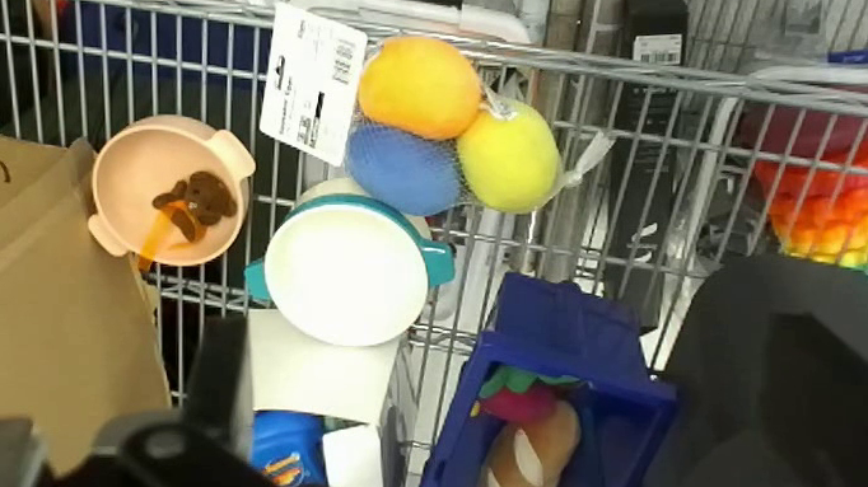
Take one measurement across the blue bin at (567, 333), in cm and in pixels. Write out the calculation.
Physical span ~ 13.4 cm
Opposite edges: (453, 399), (641, 481)
Span in pixels = sqrt((641 - 453)**2 + (481 - 399)**2) = 205 px
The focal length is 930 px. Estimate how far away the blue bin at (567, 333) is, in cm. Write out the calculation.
Depth = focal length * physical span / span in pixels = 930 * 13.4 / 205 = 60.8 cm
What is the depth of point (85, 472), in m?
0.116
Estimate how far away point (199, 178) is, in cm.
73.9
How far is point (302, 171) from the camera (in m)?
0.750
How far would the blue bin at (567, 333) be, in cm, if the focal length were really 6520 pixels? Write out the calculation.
Depth = focal length * physical span / span in pixels = 6520 * 13.4 / 205 = 426.2 cm
